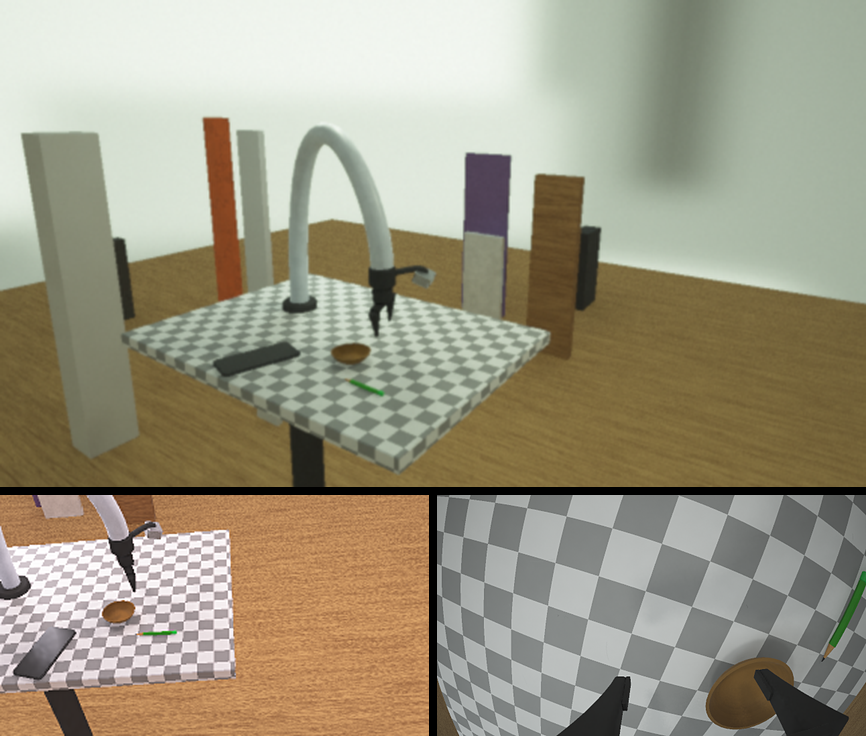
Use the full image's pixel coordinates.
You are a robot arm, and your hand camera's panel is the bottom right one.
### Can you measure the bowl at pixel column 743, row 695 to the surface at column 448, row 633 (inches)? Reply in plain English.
~13.0 inches

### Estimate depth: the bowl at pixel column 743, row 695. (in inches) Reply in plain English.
The bowl at pixel column 743, row 695 sits about 7.3 inches away.

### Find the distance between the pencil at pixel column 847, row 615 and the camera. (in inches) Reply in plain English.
Approximately 5.9 inches.

